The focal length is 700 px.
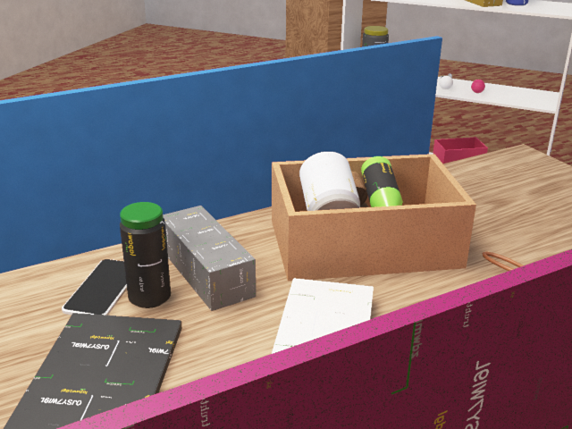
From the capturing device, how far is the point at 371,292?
105.8cm

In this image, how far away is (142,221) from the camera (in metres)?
0.985

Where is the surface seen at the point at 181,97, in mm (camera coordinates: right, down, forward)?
(-228, -255, 1528)

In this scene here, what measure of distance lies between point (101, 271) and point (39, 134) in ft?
1.392

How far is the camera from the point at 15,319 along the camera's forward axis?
1.031m

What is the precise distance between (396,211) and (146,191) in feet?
2.275

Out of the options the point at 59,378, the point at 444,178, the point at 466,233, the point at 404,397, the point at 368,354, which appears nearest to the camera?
the point at 368,354

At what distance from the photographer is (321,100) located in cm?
171.5

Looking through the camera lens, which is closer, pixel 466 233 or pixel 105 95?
pixel 466 233

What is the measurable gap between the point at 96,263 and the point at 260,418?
2.332 feet

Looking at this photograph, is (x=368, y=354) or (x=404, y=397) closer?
(x=368, y=354)

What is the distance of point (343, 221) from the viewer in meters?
1.089

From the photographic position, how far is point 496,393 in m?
0.679

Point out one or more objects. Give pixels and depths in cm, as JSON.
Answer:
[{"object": "jar", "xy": [328, 182], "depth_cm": 110.4}, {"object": "phone", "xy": [99, 290], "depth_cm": 108.5}, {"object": "bottle", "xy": [381, 182], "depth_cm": 117.0}]

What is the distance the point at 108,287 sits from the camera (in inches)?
42.99

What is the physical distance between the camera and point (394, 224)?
3.629ft

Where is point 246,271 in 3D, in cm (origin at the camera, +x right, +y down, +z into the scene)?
(-6.0, 8.6, 105.5)

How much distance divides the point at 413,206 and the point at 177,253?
1.262 feet
